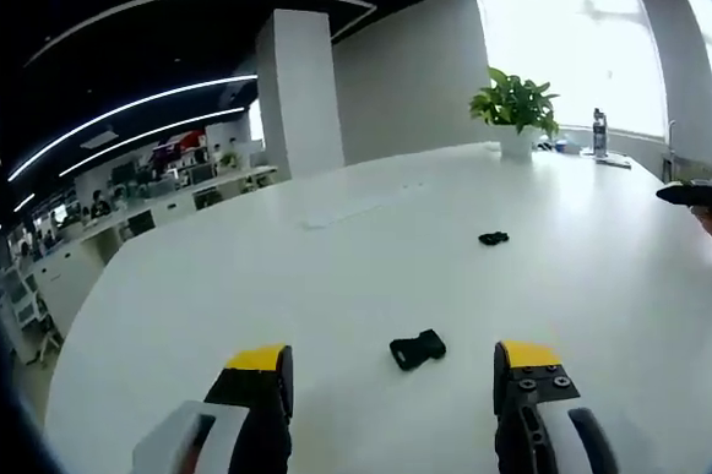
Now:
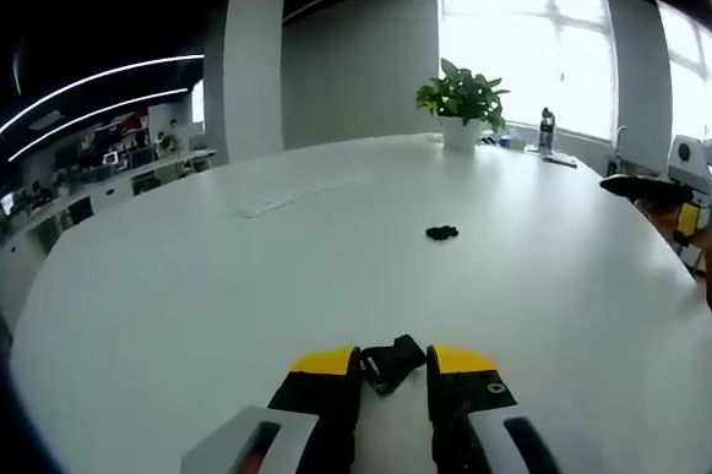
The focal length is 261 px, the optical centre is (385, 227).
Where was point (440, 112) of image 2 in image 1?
[495, 121]
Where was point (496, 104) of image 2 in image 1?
[548, 109]
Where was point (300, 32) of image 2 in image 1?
[348, 48]
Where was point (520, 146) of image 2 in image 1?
[575, 150]
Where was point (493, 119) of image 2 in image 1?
[546, 124]
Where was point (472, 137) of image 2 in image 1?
[528, 144]
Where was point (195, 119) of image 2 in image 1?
[254, 137]
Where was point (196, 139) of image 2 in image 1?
[257, 155]
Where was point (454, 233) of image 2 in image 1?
[505, 238]
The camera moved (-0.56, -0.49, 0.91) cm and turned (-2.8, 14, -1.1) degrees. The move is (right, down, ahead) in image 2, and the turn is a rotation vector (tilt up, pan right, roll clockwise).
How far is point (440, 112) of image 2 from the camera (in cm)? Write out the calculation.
Match in image 1: (495, 121)
Lens distortion: too large to triangulate
Depth ≈ 97.6 cm
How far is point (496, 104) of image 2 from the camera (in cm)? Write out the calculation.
Match in image 1: (548, 109)
Lens distortion: too large to triangulate
Depth ≈ 88.8 cm
